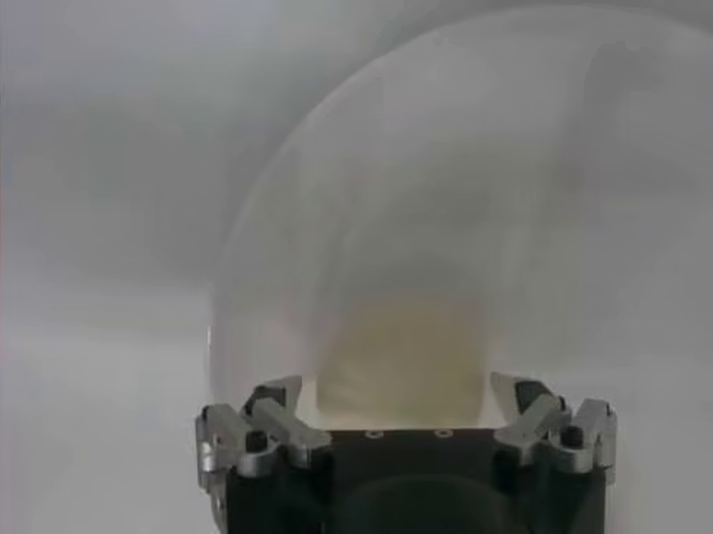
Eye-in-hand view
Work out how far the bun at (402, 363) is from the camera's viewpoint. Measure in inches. Looks like 10.0 in.
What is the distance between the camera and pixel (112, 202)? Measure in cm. Close to 23.9 cm.
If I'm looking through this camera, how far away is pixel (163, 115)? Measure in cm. Somewhere near 23.3 cm.
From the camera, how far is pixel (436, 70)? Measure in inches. The camera is 8.0 in from pixel (436, 70).
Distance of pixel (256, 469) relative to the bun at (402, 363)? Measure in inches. I'd say 4.9 in.
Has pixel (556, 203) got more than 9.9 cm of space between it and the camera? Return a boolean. True
